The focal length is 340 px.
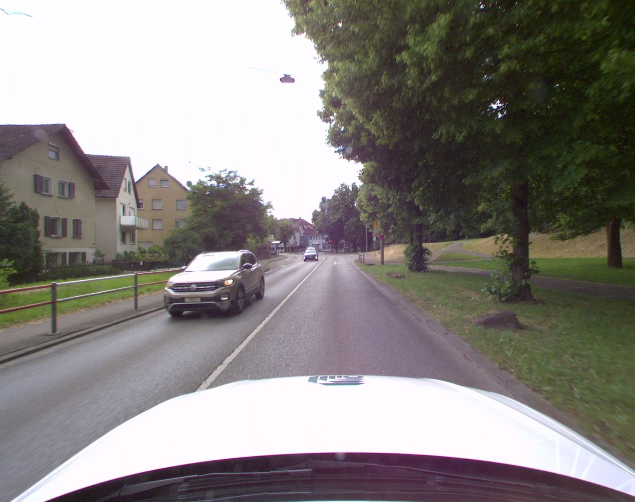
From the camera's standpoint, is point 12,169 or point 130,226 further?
point 130,226

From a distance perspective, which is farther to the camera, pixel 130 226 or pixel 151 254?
pixel 151 254

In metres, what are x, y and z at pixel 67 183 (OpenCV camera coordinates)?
(-17.77, -4.81, 24.93)

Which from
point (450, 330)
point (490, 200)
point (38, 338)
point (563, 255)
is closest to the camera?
point (450, 330)

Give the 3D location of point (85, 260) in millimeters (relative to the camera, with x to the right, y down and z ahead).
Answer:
(-17630, 730, 26622)

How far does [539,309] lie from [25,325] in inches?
406

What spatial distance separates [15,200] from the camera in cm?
2108

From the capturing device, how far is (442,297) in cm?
875

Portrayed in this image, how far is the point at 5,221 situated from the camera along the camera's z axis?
17.7 m

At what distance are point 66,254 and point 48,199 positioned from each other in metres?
3.91

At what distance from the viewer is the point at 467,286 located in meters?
11.5

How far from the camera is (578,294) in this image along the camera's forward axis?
352 inches

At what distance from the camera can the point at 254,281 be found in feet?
32.5

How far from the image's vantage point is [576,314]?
5.92 meters

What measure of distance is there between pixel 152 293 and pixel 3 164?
16113 mm

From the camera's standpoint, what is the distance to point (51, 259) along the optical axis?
22958 mm

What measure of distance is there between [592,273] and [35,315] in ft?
63.7

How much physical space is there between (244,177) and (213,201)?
9.27 feet

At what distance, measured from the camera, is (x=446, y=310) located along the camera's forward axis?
6.93 m

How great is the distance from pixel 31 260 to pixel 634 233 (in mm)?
43644

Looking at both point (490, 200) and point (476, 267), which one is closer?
point (490, 200)

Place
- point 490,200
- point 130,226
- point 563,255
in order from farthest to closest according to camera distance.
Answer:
point 130,226 → point 563,255 → point 490,200

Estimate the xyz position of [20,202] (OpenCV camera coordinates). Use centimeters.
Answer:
(-1795, -291, 2132)
